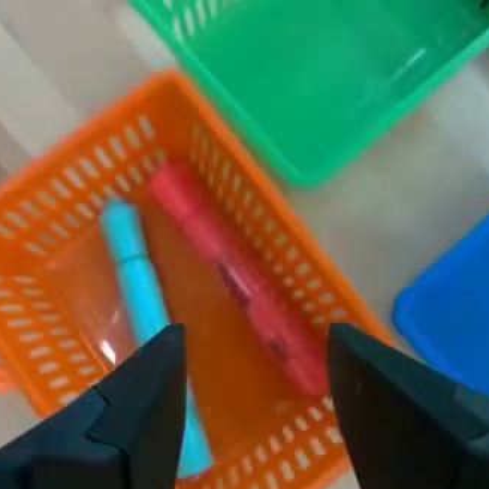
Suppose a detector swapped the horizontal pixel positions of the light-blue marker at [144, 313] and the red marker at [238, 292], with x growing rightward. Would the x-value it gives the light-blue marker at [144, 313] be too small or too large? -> Too large
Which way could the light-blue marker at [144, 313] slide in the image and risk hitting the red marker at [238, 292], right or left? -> Right
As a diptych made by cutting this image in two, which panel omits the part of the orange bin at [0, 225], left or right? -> Right
